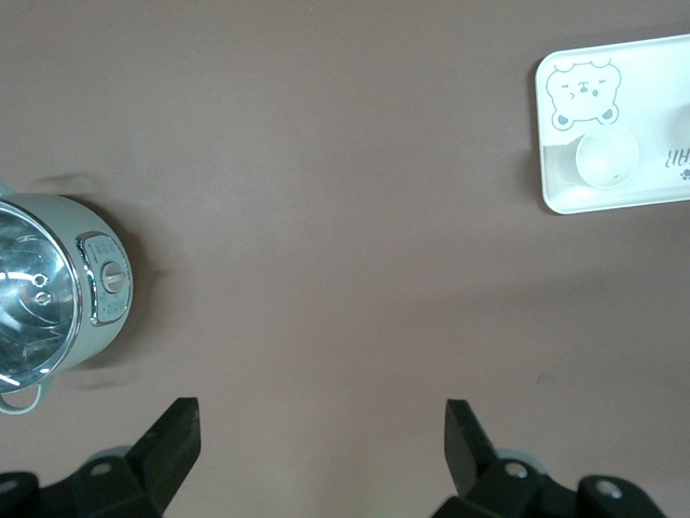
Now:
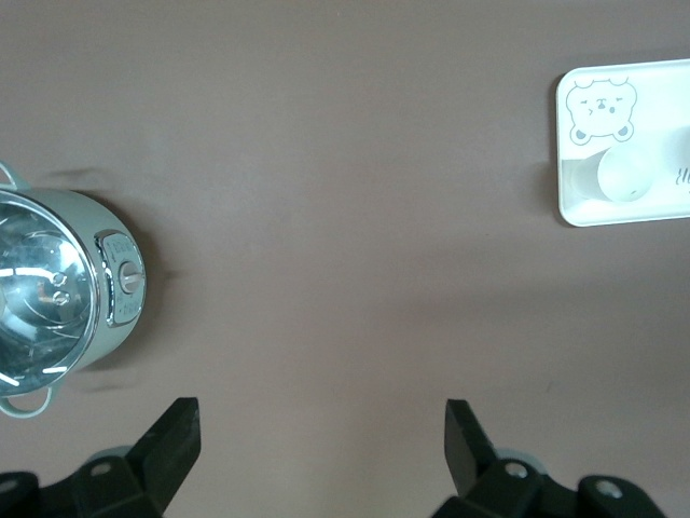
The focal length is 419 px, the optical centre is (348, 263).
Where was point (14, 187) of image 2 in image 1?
[0, 194]
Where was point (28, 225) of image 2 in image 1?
[18, 229]
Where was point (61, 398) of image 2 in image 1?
[59, 396]
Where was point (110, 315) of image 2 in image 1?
[94, 314]
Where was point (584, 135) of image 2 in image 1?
[567, 120]
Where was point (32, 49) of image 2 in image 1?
[17, 59]
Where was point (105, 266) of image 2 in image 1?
[86, 267]
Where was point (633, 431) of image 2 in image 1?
[629, 422]
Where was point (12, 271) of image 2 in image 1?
[4, 275]
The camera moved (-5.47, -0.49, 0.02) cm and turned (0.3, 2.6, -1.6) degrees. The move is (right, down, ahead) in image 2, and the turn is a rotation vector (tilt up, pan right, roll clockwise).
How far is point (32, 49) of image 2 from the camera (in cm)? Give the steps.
Same point in image 1: (17, 59)
Lens distortion: small
With the camera's turn undone = (17, 59) rotated by (-0.3, -2.6, 1.6) degrees = (-8, 44)
Shift in x = -8 - 32 = -40 px
Pixels from centre = -8 - 348 = -356 px
Depth = (focal length * move right - pixels from centre * move ahead) / shift = (419 * (-5.47) - (-356) * 0.02) / (-40) = (-2291.93 - (-7.12)) / (-40) = -2284.81 / (-40) = 57.1 cm
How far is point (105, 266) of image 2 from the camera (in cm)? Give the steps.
Same point in image 1: (86, 267)
Lens distortion: small
With the camera's turn undone = (86, 267) rotated by (-0.3, -2.6, 1.6) degrees = (59, 262)
Shift in x = 59 - 105 = -46 px
Pixels from centre = 59 - 348 = -289 px
Depth = (focal length * move right - pixels from centre * move ahead) / shift = (419 * (-5.47) - (-289) * 0.02) / (-46) = (-2291.93 - (-5.78)) / (-46) = -2286.15 / (-46) = 49.7 cm
